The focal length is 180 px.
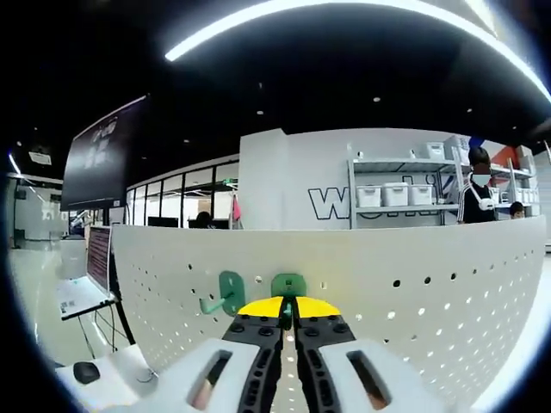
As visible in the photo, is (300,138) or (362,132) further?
(300,138)

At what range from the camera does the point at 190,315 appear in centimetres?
15.6

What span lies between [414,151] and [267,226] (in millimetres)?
2551

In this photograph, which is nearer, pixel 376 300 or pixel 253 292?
pixel 376 300

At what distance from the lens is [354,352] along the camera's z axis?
0.174ft

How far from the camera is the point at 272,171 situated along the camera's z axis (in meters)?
2.715

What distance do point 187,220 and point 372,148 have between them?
13.215 feet

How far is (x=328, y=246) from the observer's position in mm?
119

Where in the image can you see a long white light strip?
(284, 5)

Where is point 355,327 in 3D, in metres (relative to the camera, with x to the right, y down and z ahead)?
(0.051, 0.086, 0.109)

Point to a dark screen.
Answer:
(105, 157)

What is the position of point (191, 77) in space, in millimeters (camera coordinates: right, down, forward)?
(-1181, -1681, 1575)

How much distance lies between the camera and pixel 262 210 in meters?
2.710

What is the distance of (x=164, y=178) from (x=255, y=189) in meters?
3.190

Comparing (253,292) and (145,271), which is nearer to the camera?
(253,292)

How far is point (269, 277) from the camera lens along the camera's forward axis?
0.130m

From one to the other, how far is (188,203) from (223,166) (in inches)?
49.94

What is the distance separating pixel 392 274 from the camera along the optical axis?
104 mm

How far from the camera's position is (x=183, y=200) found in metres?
3.953

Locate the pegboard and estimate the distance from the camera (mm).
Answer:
(413,284), 98 mm

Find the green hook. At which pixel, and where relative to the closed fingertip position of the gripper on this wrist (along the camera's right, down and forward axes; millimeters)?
[288,285], offset (-9, -4, -7)
